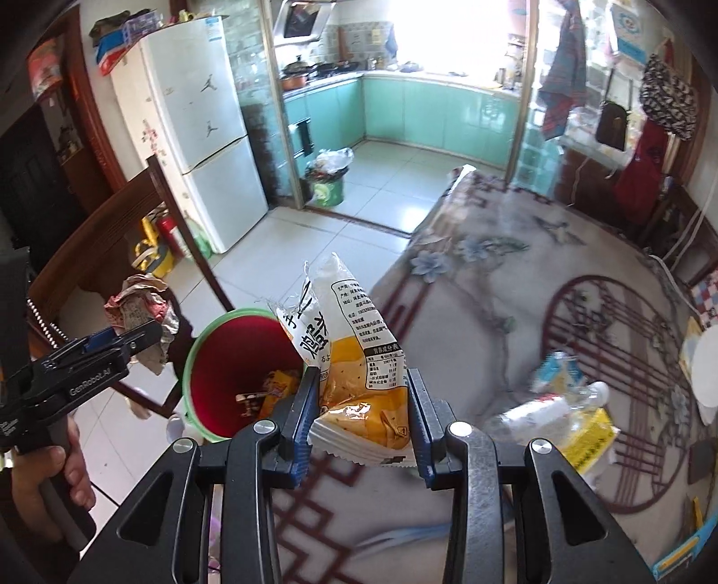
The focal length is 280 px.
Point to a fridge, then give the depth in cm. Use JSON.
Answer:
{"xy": [198, 148], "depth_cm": 108.8}

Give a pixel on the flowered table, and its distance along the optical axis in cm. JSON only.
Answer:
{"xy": [516, 288], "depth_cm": 37.5}

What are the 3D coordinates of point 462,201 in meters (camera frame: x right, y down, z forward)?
(0.213, -0.210, 0.511)

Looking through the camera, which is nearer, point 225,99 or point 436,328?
point 436,328

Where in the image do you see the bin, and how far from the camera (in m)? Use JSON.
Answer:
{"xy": [211, 355], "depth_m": 0.461}

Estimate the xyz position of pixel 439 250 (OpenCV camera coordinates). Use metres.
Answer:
(0.129, -0.086, 0.427)

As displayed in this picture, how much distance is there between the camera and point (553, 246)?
429 millimetres

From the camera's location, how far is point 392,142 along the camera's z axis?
248.4 cm

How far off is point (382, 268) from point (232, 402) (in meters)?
1.053

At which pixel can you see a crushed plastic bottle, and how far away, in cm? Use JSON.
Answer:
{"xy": [548, 409], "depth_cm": 21.1}

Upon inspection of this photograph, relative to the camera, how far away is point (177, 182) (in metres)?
1.174

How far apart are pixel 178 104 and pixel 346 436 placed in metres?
1.517

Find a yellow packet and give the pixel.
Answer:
(588, 436)

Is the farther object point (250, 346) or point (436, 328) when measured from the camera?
point (250, 346)

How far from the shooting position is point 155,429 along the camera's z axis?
3.128ft

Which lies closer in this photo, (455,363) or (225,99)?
(455,363)

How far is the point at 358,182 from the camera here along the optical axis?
199.1cm

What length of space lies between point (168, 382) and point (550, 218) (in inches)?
62.64

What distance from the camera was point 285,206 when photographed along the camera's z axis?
184.9cm

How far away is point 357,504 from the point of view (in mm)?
225

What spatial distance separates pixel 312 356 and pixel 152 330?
15.9 centimetres

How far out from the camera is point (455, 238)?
444 millimetres
